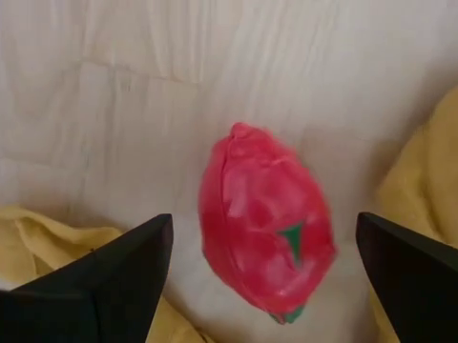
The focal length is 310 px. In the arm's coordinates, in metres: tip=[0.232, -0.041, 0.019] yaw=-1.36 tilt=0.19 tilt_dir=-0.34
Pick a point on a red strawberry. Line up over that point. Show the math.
Red strawberry: at (263, 227)
Where the gripper would land: (262, 225)
Offset right in the image ≈ -0.002 m
Offset up in the image ≈ 0.005 m
Image right, in the arm's axes = (cos(yaw), sin(yaw)) = (cos(-1.36), sin(-1.36)) = (0.209, -0.978)
Image up, in the arm's axes = (-sin(yaw), cos(yaw)) = (0.978, 0.209)
Move = offset right · image right + offset up · image up = -0.002 · (0.209, -0.978) + 0.005 · (0.978, 0.209) = (0.004, 0.003) m
Target = tip + move = (0.232, -0.041) + (0.004, 0.003) = (0.236, -0.038) m
Distance to move = √(0.004² + 0.003²) = 0.005 m
Already lined up (within 0.02 m)? 0.005 < 0.02, so yes
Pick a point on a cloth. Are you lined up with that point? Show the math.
Cloth: at (447, 152)
Where the gripper would land: (262, 225)
Offset right in the image ≈ 0.071 m
Offset up in the image ≈ 0.025 m
Image right, in the arm's axes = (cos(yaw), sin(yaw)) = (cos(-1.36), sin(-1.36)) = (0.209, -0.978)
Image up, in the arm's axes = (-sin(yaw), cos(yaw)) = (0.978, 0.209)
Move = offset right · image right + offset up · image up = 0.071 · (0.209, -0.978) + 0.025 · (0.978, 0.209) = (0.039, -0.064) m
Target = tip + move = (0.232, -0.041) + (0.039, -0.064) = (0.271, -0.105) m
Distance to move = √(0.039² + (-0.064)²) = 0.075 m
Lined up (within 0.02 m)? 0.075 ≥ 0.02, so no
